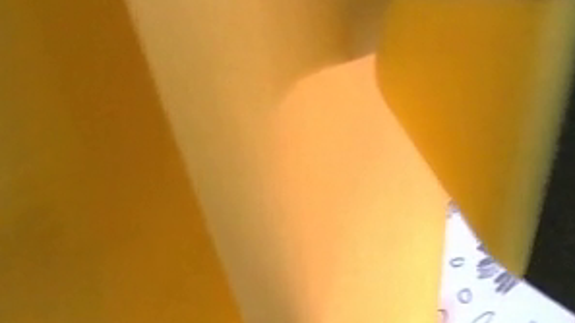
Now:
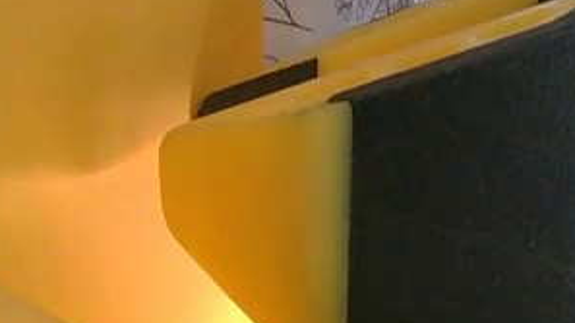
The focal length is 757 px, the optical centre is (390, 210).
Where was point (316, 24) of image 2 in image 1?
out of view
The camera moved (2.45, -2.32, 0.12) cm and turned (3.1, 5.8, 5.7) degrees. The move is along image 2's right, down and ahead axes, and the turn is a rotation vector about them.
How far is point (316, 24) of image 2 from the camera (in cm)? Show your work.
In image 1: out of view, so can't triangulate
Depth by eye ≈ 15.0 cm
